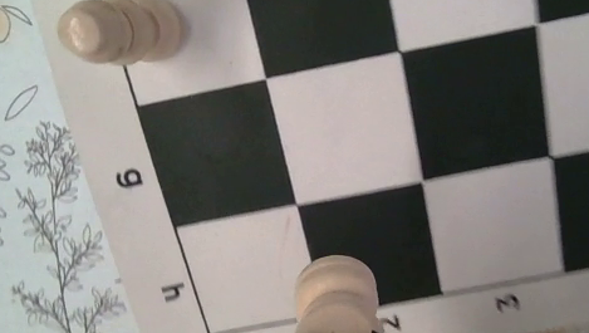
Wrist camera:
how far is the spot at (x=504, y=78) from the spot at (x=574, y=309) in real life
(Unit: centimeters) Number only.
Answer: 8
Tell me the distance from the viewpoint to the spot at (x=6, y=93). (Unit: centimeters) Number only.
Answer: 16
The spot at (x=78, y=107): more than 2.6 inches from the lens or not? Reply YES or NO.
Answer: YES.
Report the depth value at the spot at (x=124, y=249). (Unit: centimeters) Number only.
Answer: 17
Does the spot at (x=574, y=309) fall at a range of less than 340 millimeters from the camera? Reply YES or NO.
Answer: YES.
